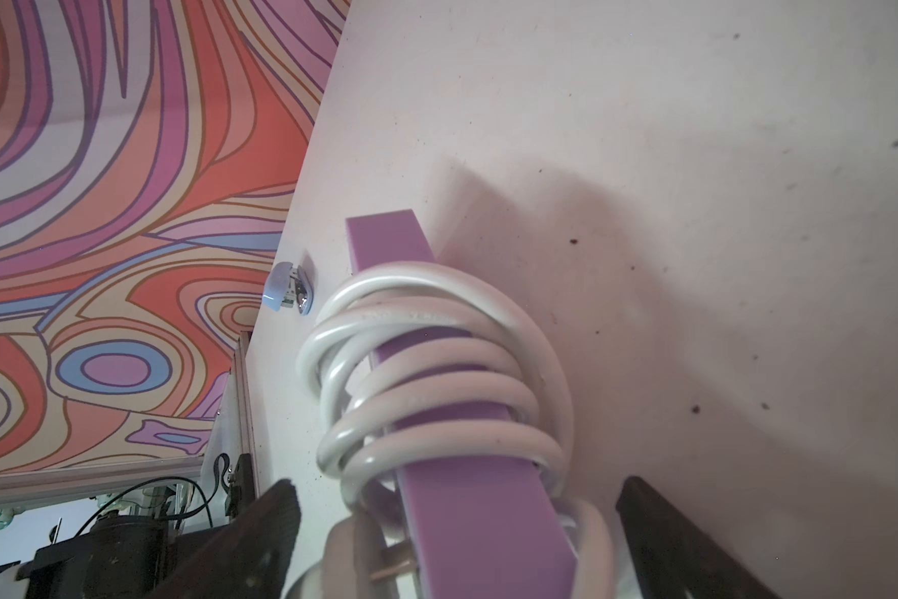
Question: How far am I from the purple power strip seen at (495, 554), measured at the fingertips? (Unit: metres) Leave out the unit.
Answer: 0.031

